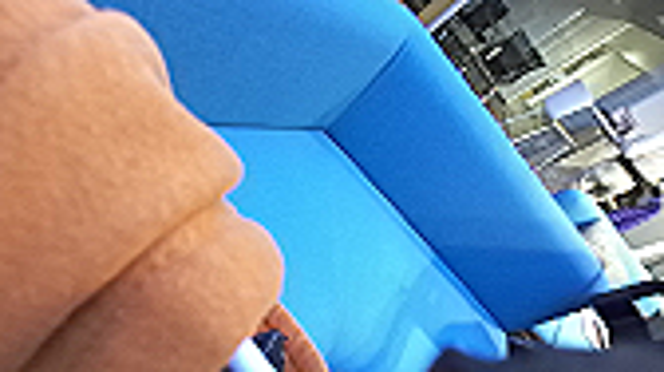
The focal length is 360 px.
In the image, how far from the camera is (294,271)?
2.096ft

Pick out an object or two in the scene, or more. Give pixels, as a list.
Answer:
- blue seat cushion (337, 247)

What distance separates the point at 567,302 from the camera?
102.5cm
